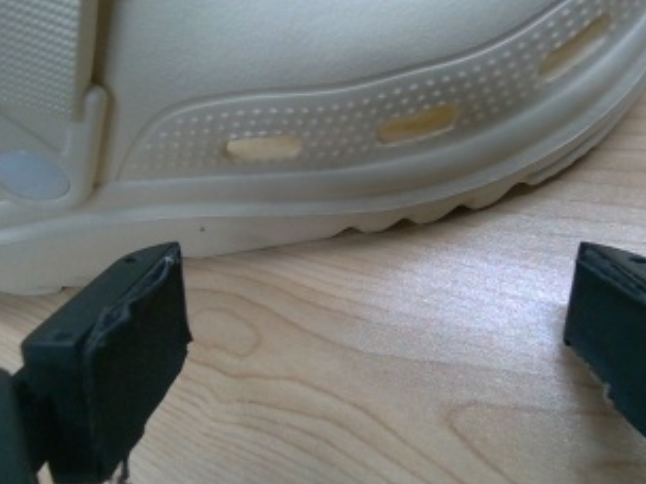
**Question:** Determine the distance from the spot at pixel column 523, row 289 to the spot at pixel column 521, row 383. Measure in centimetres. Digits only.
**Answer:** 2

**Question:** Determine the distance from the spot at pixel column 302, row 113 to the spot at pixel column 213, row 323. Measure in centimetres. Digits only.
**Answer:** 7

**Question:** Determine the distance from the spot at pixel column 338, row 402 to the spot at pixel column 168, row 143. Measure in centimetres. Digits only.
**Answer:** 8

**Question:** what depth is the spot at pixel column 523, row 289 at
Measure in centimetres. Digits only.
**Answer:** 11

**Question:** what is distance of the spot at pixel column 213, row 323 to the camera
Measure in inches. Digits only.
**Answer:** 6

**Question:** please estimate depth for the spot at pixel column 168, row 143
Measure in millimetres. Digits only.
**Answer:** 108

